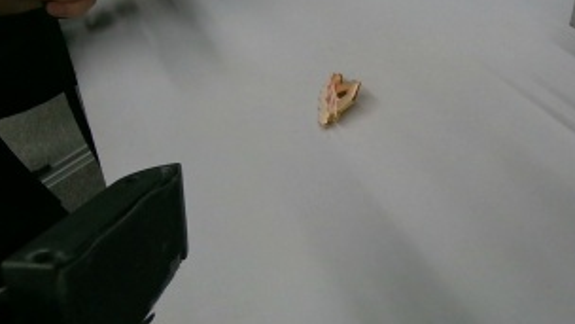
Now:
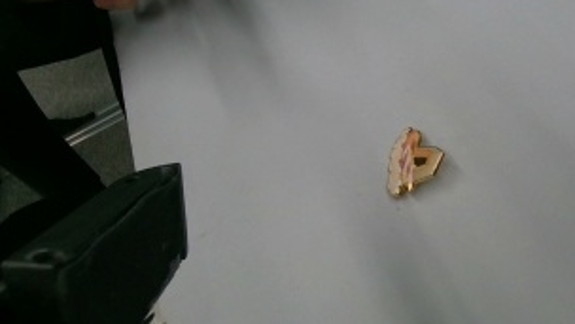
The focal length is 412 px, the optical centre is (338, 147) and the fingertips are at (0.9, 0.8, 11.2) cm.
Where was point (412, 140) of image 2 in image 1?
[335, 81]
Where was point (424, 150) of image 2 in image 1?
[345, 85]
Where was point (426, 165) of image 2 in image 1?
[347, 95]
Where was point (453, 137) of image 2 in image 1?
[368, 76]
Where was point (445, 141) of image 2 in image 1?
[361, 77]
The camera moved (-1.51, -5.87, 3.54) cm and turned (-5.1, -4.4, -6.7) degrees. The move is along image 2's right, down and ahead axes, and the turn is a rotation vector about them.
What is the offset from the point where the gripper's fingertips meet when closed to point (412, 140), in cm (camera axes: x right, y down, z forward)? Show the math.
Same point in image 1: (335, 81)
Lens distortion: small
Without the rotation = (335, 81) rotated by (5.1, 4.4, 6.7) degrees = (377, 45)
Parallax in y = 45 - 140 = -95 px
Pixels from centre = 45 - 147 = -102 px
Depth = (focal length × move down - pixels from centre × move ahead) / parallax = (412 × (-5.87) - (-102) × 3.54) / (-95) = (-2418.44 - (-361.08)) / (-95) = -2057.36 / (-95) = 21.7 cm
Right of the camera = (x - centre x) × depth / focal length = (412 - 338) × 21.7 / 412 = 3.9 cm
Down from the camera = (y - centre y) × depth / focal length = (140 - 147) × 21.7 / 412 = -0.4 cm
Offset = (right, down, depth) - fingertips = (3.9, -0.4, 21.7) - (0.9, 0.8, 11.2) = (3.0, -1.2, 10.5) cm
Is that point where the fingertips would close? no
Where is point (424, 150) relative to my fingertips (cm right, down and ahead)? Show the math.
Same point in image 1: (345, 85)
Lens distortion: small
Without the rotation = (345, 85) rotated by (5.1, 4.4, 6.7) degrees = (387, 50)
Parallax in y = 50 - 150 = -100 px
Pixels from centre = 50 - 147 = -97 px
Depth = (focal length × move down - pixels from centre × move ahead) / parallax = (412 × (-5.87) - (-97) × 3.54) / (-100) = (-2418.44 - (-343.38)) / (-100) = -2075.06 / (-100) = 20.8 cm
Right of the camera = (x - centre x) × depth / focal length = (424 - 338) × 20.8 / 412 = 4.3 cm
Down from the camera = (y - centre y) × depth / focal length = (150 - 147) × 20.8 / 412 = 0.2 cm
Offset = (right, down, depth) - fingertips = (4.3, 0.2, 20.8) - (0.9, 0.8, 11.2) = (3.4, -0.6, 9.6) cm
Is that point where the fingertips would close? no
